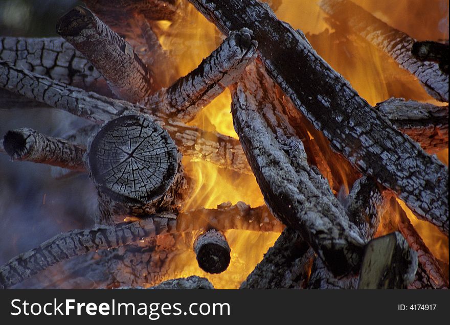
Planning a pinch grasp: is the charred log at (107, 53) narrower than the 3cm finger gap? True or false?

false

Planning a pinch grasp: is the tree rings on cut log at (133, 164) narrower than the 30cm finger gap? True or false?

true

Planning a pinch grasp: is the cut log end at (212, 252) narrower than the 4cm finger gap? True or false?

false

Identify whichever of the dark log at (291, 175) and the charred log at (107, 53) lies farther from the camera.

the charred log

